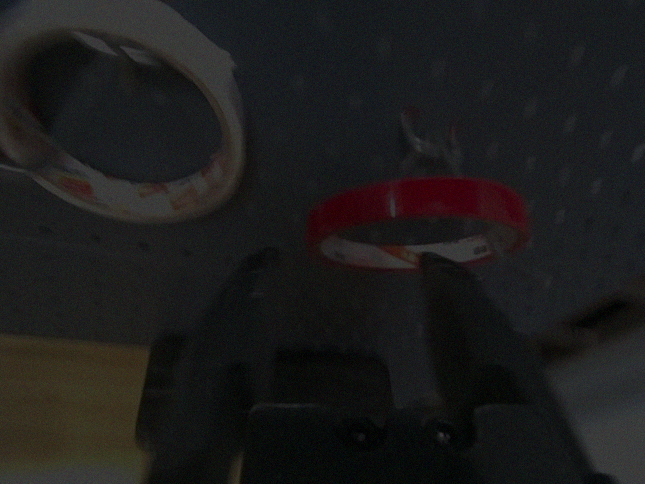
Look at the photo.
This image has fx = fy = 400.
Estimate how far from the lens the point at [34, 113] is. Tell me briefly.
Roughly 6.0 inches from the viewpoint.
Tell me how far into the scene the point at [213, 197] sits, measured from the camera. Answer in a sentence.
Its depth is about 7.4 inches.
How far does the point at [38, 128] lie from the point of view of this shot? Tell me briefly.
Maybe 6.1 inches.
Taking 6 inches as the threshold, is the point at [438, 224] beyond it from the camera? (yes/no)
yes
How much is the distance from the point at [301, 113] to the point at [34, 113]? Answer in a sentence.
They're about 4.1 inches apart.
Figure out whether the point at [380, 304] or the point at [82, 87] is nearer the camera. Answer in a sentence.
The nearer one is the point at [82, 87].
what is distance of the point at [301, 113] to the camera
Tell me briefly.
About 6.9 inches.
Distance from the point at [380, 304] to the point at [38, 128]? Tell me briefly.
About 9.2 inches, straight-line.
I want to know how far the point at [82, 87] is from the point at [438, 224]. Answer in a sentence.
It's about 7.1 inches.
